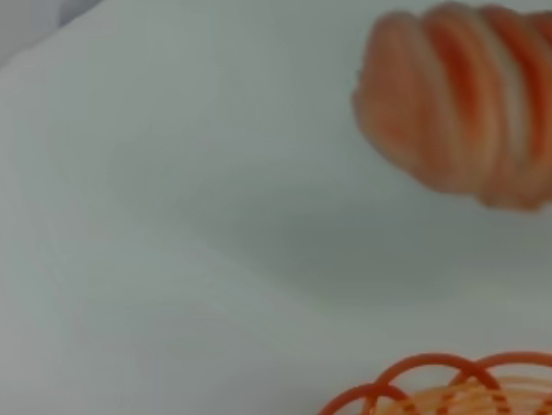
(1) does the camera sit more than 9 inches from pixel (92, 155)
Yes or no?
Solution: yes
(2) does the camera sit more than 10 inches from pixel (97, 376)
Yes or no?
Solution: yes
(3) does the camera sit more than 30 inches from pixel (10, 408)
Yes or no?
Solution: no
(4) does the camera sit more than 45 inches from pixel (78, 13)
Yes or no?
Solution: no
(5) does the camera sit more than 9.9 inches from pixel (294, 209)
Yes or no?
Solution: yes
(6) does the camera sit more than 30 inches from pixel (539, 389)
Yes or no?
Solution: no
